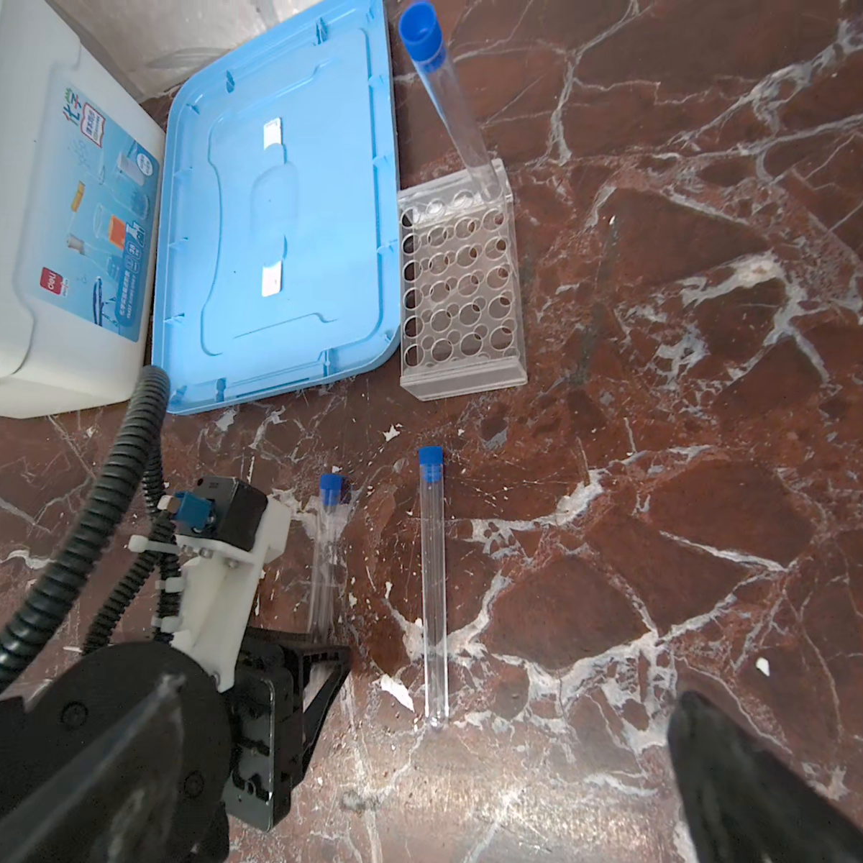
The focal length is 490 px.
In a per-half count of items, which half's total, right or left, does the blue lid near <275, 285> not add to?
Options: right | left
right

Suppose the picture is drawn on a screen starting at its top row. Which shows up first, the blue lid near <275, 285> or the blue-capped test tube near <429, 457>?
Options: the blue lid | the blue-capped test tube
the blue lid

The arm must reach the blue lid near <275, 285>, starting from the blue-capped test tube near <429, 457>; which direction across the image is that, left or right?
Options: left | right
left

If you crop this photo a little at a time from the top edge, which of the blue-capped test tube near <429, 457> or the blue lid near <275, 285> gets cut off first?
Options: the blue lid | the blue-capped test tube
the blue lid

